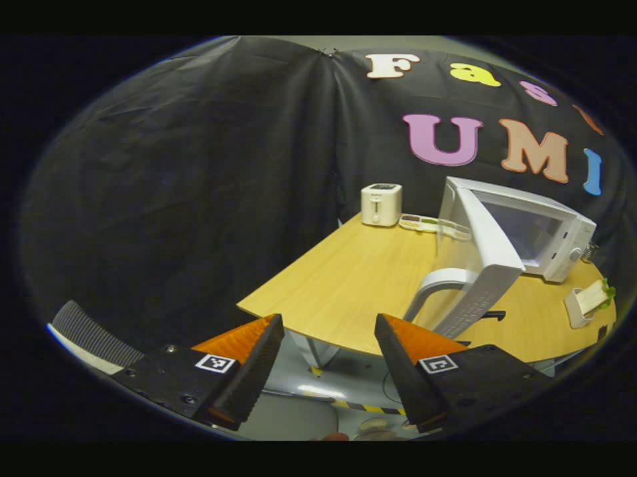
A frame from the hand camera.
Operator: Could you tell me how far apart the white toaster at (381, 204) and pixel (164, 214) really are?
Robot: About 66.2 cm.
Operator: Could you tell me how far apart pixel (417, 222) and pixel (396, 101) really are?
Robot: About 59.4 cm.
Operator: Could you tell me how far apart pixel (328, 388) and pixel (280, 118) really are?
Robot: About 112.4 cm.
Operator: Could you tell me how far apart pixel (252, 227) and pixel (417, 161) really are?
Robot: About 71.0 cm.
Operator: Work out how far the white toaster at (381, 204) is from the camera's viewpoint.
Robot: About 68.7 cm.
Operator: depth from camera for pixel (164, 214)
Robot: About 43.7 cm.
